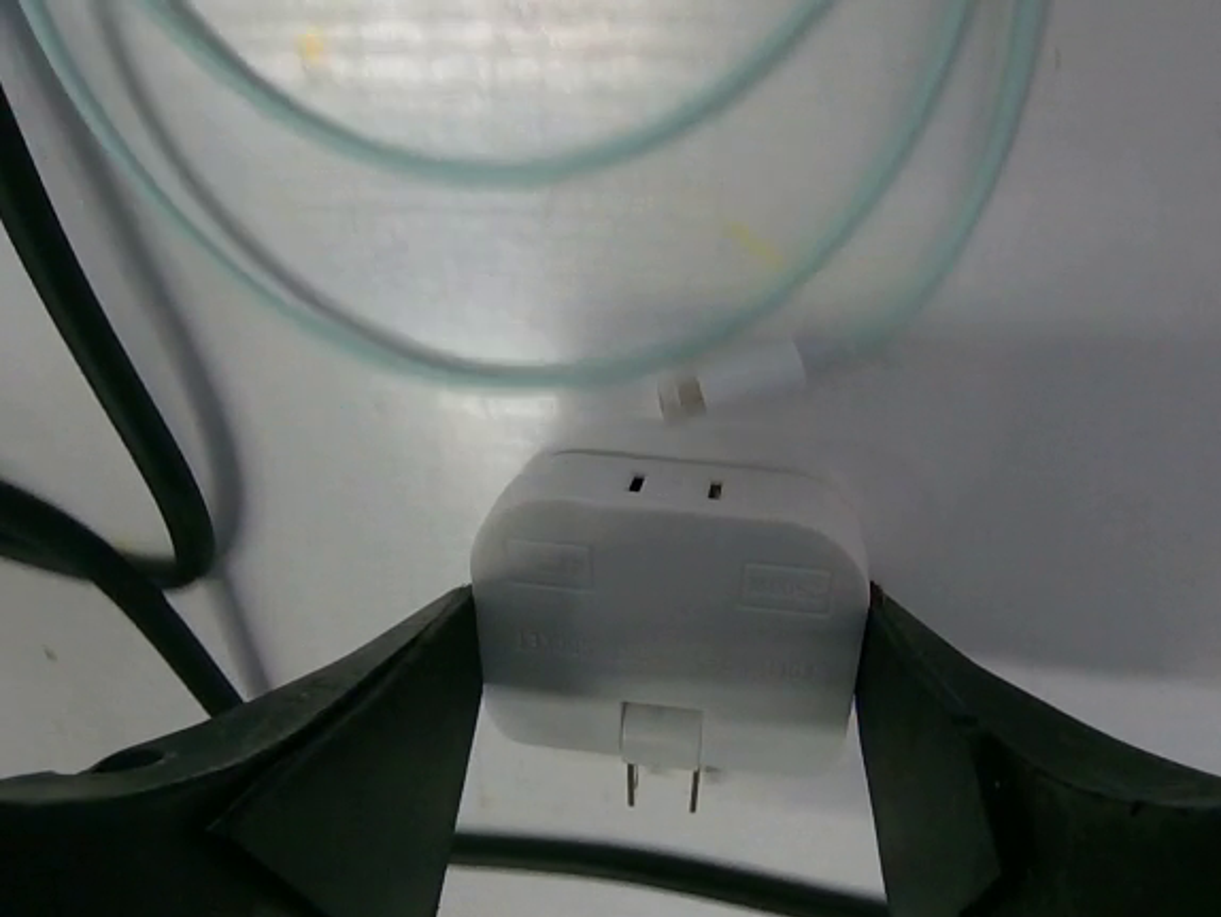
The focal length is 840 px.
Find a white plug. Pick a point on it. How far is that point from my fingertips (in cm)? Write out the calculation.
Where the fingertips would meet: pixel (667, 610), depth: about 14.9 cm
White plug: pixel (673, 605), depth: about 13.2 cm
Ahead = object depth - fingertip depth = 13.2 - 14.9 = -1.7 cm
Right of the fingertips: about 0.1 cm
Down from the fingertips: about -0.3 cm
Straight-line distance = sqrt(ahead^2 + right^2 + down^2) = sqrt((-1.7)^2 + 0.1^2 + (-0.3)^2) = 1.7 cm
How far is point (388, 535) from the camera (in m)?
0.156
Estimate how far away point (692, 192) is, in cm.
12.0
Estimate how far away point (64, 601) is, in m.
0.176
